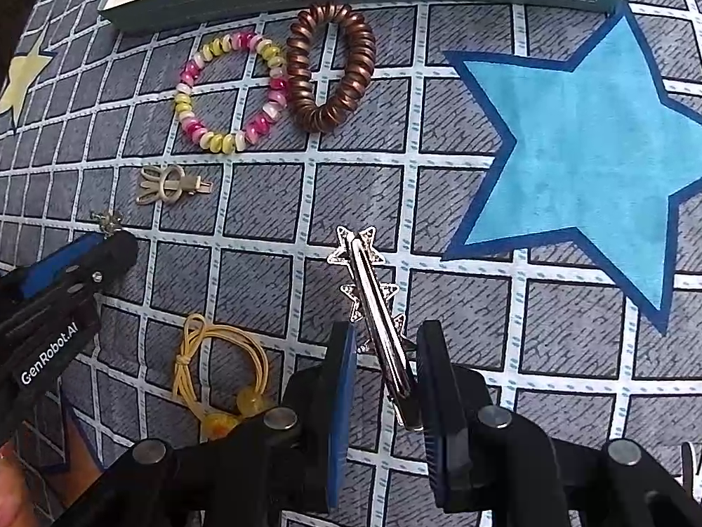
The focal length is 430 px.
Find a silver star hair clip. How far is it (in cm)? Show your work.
Position in the image: (373, 298)
Edges: (346, 228), (416, 429)
Span in pixels = √((416 - 346)² + (429 - 228)²) = 213 px
True span ≈ 6.4 cm
Distance = focal length · true span / span in pixels = 430 · 6.4 / 213 = 12.9 cm
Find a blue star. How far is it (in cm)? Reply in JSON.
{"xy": [599, 158], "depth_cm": 14.6}
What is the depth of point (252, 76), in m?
0.197
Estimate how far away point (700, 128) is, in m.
0.135
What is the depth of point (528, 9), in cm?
16.4
